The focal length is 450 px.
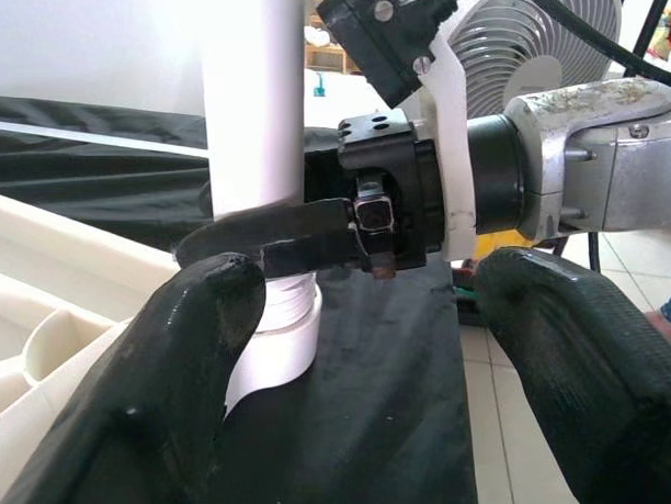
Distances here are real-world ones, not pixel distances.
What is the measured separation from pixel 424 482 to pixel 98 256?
0.192 m

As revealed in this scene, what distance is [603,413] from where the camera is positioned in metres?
0.061

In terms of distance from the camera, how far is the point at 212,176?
16.1 cm

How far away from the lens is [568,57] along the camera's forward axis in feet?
1.432

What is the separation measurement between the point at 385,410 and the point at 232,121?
137mm

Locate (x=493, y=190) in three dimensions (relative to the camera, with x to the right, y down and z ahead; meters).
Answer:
(0.053, -0.020, 0.146)

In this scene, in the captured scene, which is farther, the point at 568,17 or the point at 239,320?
the point at 568,17

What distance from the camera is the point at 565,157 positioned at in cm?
14.0

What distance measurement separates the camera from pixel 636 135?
0.135 metres

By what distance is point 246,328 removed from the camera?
3.74 inches

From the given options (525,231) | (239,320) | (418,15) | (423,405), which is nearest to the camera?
(239,320)

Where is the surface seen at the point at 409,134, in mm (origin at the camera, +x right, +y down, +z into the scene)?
(23, -37, 139)

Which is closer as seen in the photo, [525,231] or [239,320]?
[239,320]

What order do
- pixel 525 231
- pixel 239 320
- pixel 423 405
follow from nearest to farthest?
pixel 239 320
pixel 525 231
pixel 423 405

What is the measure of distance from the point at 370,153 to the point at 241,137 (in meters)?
0.044

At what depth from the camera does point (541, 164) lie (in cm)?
13.9

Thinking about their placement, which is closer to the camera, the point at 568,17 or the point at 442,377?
the point at 568,17

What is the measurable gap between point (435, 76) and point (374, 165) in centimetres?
3.2

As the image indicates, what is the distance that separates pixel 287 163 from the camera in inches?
6.08

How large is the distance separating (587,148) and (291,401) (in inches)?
6.07

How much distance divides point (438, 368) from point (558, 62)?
374mm

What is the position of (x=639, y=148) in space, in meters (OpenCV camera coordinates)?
(0.094, -0.032, 0.135)

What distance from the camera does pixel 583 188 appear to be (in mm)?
143
